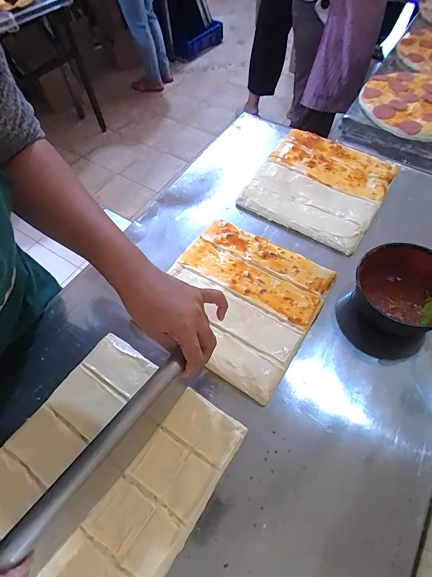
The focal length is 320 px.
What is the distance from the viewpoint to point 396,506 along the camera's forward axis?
1.237ft

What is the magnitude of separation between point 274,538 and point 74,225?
420 mm

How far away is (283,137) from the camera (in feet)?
2.386

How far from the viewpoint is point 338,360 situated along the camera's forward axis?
477mm

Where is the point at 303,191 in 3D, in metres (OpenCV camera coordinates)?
(0.175, -0.192, 0.633)

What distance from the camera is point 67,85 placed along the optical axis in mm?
2000

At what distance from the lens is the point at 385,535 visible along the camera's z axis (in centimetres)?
36.4

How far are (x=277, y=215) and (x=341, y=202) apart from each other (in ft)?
0.419

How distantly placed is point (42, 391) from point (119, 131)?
1.995m

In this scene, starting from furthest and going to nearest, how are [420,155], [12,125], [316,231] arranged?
[420,155], [316,231], [12,125]

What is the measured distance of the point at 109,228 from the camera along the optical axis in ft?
1.183

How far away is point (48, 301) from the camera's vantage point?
538 mm

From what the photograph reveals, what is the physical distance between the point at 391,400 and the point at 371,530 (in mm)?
157

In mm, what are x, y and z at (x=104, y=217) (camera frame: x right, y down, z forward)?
(-128, -81, 364)

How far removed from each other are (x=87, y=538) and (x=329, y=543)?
27.0 centimetres

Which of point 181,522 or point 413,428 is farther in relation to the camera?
point 413,428

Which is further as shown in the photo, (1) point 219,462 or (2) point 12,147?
(1) point 219,462

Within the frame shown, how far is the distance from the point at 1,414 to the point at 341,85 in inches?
53.81

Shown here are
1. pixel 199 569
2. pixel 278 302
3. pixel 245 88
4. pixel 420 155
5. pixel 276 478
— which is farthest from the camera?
pixel 245 88

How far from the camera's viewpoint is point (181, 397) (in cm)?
43.5

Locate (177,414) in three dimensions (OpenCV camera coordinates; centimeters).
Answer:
(-5.0, 16.6, 42.2)

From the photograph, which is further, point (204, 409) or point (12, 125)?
point (204, 409)

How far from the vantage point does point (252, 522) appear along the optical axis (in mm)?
373
